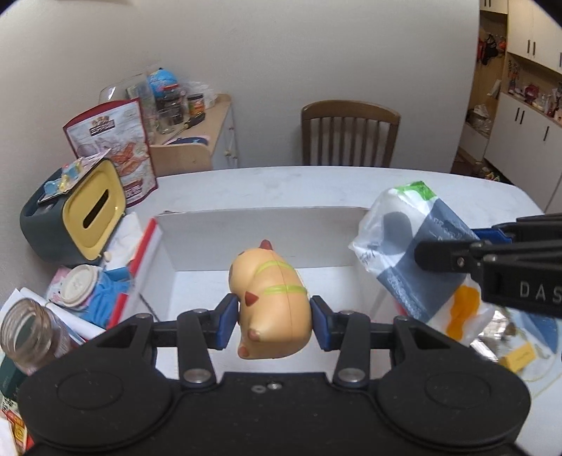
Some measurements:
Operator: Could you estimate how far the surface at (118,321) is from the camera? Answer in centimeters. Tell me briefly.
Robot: 21.1 centimeters or so.
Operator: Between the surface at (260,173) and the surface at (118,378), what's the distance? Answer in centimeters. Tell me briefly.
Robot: Around 56.4 centimeters, point to point.
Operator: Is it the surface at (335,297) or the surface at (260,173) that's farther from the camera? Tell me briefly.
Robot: That's the surface at (260,173).
